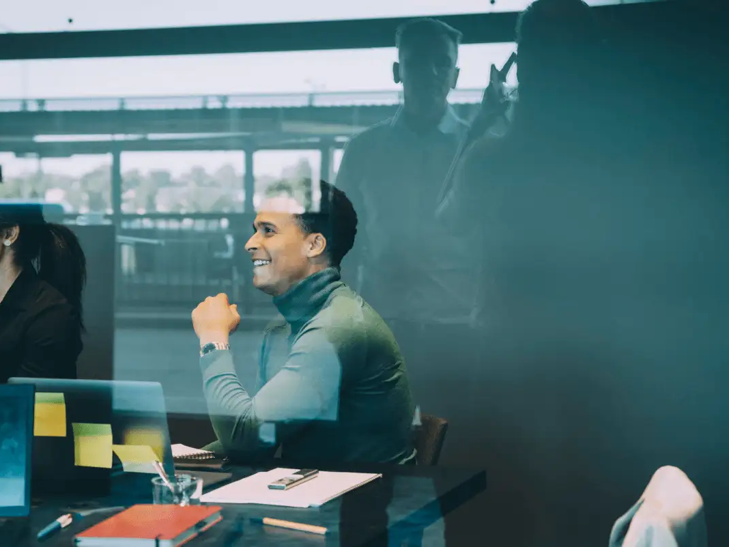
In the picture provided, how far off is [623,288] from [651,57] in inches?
36.0

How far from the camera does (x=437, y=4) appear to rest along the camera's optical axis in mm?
3570

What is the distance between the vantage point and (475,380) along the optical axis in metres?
3.55

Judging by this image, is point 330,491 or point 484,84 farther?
point 484,84

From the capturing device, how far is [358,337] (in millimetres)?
2486

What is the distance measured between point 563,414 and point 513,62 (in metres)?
1.45

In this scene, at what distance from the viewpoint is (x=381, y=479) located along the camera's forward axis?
79.7 inches

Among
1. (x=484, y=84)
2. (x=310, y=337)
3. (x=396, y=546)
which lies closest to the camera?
(x=396, y=546)

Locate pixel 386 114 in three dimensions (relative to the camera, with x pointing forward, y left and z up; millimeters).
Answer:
(3637, -91, 676)

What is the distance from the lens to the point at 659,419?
3.36 meters

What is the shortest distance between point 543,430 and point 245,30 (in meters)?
2.15

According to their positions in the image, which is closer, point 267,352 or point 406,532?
point 406,532

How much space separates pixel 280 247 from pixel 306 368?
74 centimetres

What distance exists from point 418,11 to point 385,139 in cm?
55

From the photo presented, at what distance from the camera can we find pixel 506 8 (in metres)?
3.51

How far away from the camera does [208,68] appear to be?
383 centimetres

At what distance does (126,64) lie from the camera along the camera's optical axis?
3.94 m

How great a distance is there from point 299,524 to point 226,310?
1114 millimetres

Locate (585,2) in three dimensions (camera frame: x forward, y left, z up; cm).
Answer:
(344, -89, 109)

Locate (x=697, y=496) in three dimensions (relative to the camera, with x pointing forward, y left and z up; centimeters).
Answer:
(125, -49, -33)

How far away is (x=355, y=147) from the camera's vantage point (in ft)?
12.0

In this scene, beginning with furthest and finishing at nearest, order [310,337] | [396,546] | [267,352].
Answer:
[267,352] > [310,337] > [396,546]
